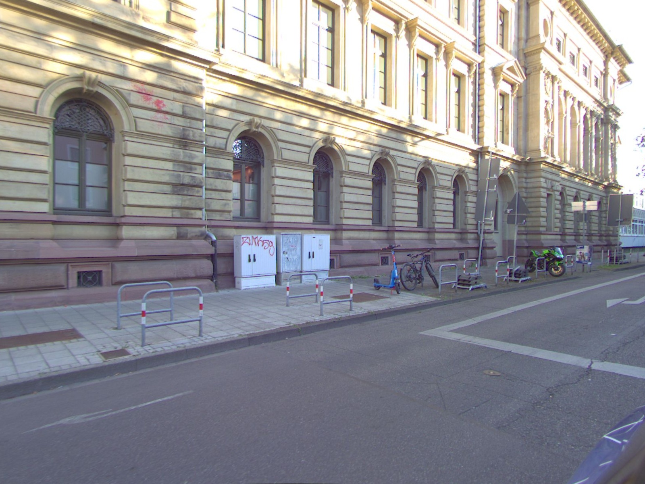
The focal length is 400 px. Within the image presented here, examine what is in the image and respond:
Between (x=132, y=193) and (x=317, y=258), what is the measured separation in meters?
5.59

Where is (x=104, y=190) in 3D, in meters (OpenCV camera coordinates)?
(-4.94, -1.13, 8.73)

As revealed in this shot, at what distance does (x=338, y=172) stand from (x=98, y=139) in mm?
7765

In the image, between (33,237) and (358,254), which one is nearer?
(33,237)

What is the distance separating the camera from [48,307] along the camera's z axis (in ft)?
23.5

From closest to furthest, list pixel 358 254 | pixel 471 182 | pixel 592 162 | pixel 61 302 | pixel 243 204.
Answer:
1. pixel 61 302
2. pixel 243 204
3. pixel 358 254
4. pixel 471 182
5. pixel 592 162

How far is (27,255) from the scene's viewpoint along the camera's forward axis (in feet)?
23.2

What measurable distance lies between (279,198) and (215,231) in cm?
242

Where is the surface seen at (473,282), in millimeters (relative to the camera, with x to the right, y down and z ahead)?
(4480, 1169, 12254)

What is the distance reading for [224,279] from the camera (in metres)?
10.4

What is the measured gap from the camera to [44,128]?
24.3ft

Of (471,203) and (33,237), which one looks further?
(471,203)

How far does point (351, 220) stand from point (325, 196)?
126 cm

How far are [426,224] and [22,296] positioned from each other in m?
15.3

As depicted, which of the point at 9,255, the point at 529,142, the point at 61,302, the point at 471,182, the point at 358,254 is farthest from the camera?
the point at 529,142

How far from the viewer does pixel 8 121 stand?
703 cm

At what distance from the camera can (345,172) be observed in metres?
13.9

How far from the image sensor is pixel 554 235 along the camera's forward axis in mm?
24344

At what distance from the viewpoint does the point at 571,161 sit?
27.6 meters

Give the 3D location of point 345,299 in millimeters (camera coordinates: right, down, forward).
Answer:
(459, 1108, 8107)

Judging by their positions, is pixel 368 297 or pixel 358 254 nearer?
pixel 368 297

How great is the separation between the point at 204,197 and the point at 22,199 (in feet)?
12.4

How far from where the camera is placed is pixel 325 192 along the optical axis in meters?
14.4
